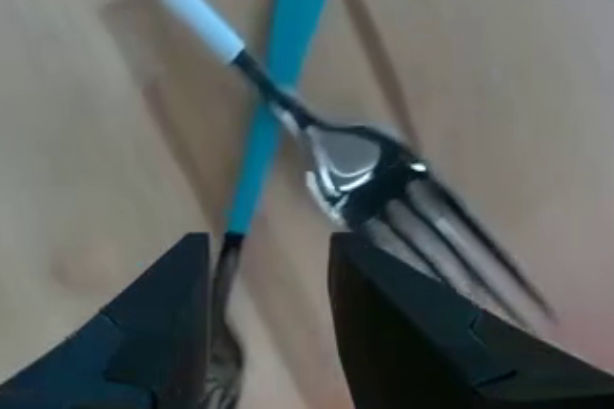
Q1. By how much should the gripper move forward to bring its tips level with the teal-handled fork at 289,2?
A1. 2.9 centimetres

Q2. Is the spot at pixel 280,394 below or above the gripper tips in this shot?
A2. below

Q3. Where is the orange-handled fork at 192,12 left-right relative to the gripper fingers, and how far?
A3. left 1.7 centimetres

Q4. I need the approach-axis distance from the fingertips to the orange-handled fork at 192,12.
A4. 3.1 centimetres

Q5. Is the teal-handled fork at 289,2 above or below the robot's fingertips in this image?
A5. above

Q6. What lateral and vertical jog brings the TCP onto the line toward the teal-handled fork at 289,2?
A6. right 0.2 centimetres, then up 4.3 centimetres

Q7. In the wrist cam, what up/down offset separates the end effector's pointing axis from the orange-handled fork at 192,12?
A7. up 4.1 centimetres

